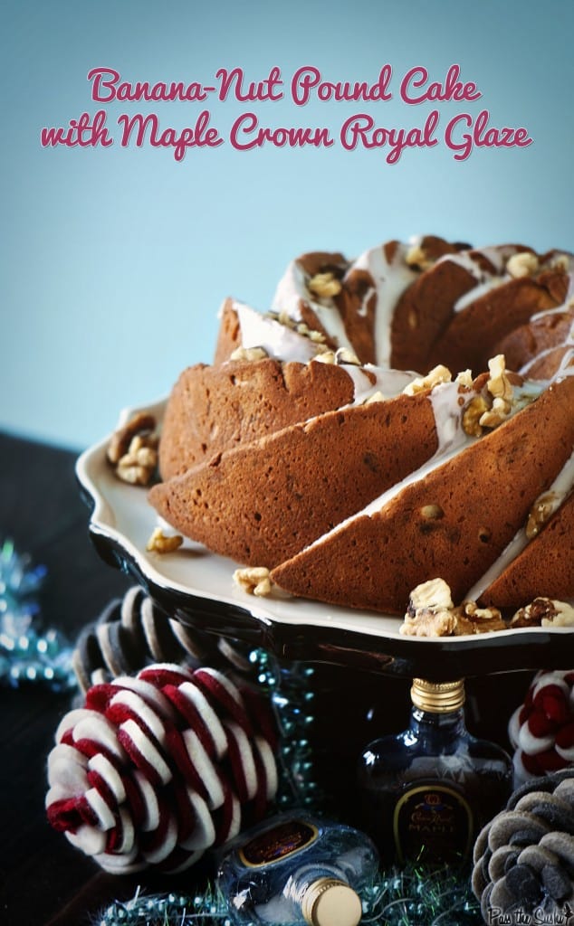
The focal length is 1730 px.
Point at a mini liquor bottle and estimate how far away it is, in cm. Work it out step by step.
Location: (432, 780)
Endpoints: (410, 860), (460, 681)
Size in pixels = √((460 - 410)² + (860 - 681)²) = 186 px
Actual size ≈ 6.7 cm
Depth = focal length × actual size / size in pixels = 1730 × 6.7 / 186 = 62.3 cm
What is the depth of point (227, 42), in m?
0.89
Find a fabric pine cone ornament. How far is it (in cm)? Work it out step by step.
Location: (160, 767)
Endpoints: (47, 817), (273, 719)
Size in pixels = √((273 - 47)² + (817 - 719)²) = 246 px
Actual size ≈ 8.8 cm
Depth = focal length × actual size / size in pixels = 1730 × 8.8 / 246 = 61.9 cm
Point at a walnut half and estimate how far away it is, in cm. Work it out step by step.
Location: (135, 450)
Endpoints: (129, 484), (140, 412)
Size in pixels = √((140 - 129)² + (484 - 412)²) = 73 px
Actual size ≈ 3.1 cm
Depth = focal length × actual size / size in pixels = 1730 × 3.1 / 73 = 73.5 cm
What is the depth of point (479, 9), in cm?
76.7
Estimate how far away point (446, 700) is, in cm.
61.1
